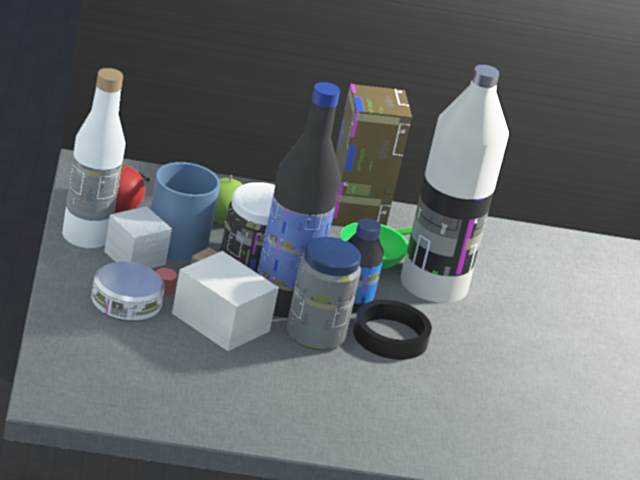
The cylinder near x=168, y=280 is at a depth of 2.7 meters.
Between the bottle near x=302, y=198 and pixel x=156, y=47, the more distant from the lens is pixel x=156, y=47.
The depth of the can near x=128, y=291 is 2.7 meters.
The bottle near x=302, y=198 and the can near x=128, y=291 are 0.2 meters apart.
The depth of pixel x=197, y=270 is 2.7 meters.
Pixel x=86, y=191 sits 2.8 meters from the camera.
The cube near x=138, y=238 is at a depth of 2.7 meters.
